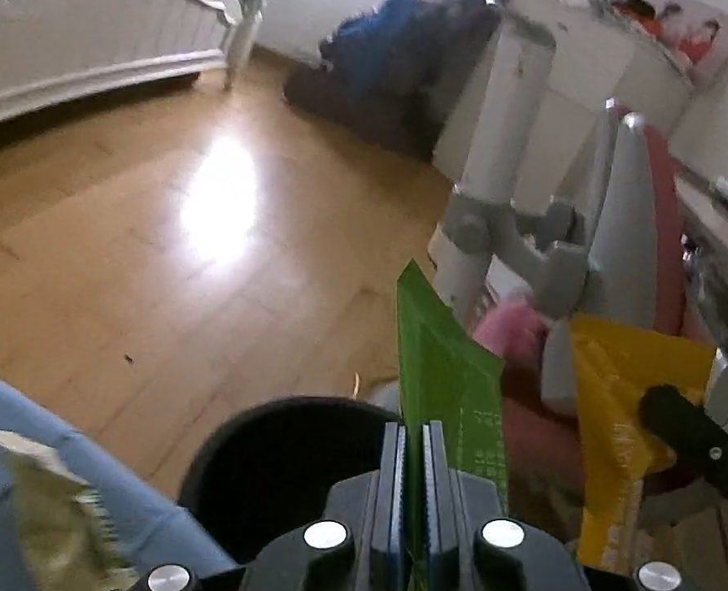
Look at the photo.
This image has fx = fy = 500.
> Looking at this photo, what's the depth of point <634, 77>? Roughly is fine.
67 inches
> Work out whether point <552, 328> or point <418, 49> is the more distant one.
point <418, 49>
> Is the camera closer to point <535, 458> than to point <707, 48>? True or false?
true
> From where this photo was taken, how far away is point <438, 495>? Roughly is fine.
4 inches
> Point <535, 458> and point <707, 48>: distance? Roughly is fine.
91 inches
